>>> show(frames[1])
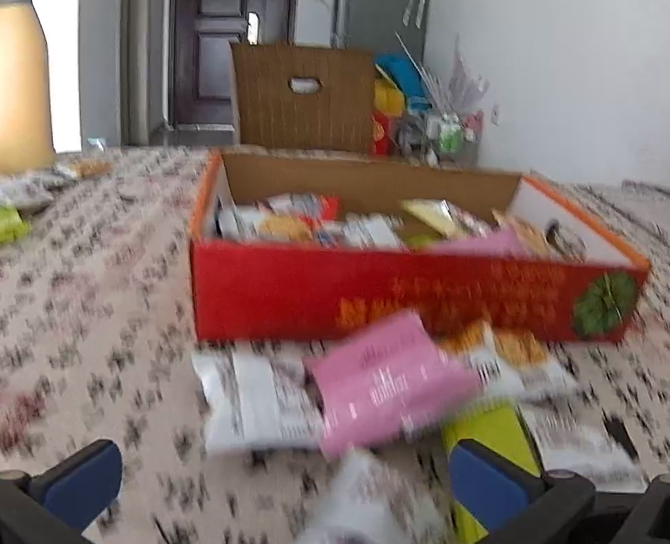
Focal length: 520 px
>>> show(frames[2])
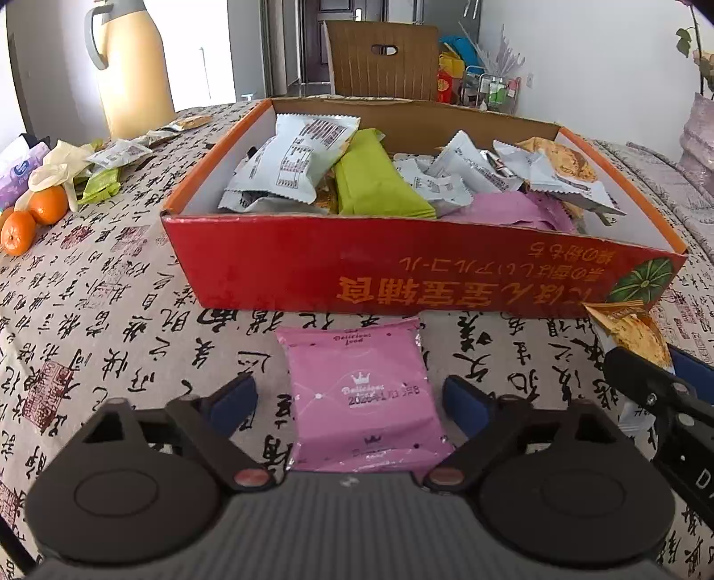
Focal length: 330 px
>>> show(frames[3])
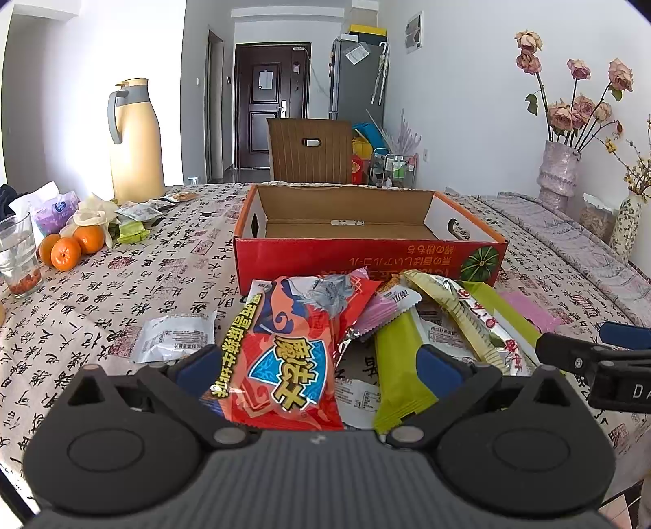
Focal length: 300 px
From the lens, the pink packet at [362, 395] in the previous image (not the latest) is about 5.3in away.
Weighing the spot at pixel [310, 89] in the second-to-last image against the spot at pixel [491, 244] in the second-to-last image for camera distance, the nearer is the spot at pixel [491, 244] in the second-to-last image.
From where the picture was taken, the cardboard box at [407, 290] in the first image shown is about 12.1in away.
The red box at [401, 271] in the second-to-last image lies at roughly 6.3in from the camera.
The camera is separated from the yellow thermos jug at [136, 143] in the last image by 21.9in.
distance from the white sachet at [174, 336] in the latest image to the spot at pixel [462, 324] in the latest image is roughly 9.6in
